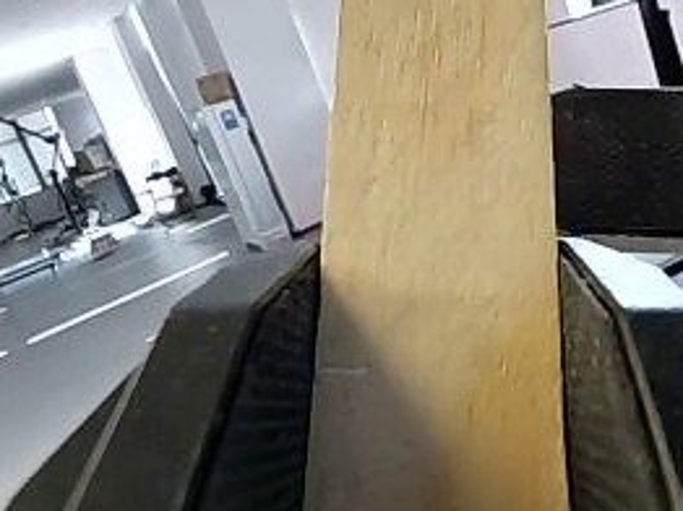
**does the spot at x=324, y=251 exceed 50 mm in distance from the camera**
yes

**I want to know how far the spot at x=514, y=165 is from the spot at x=517, y=217. (in mm) Number only.**
7

**Camera distance of the spot at x=454, y=426 in mm? Number only.**
84

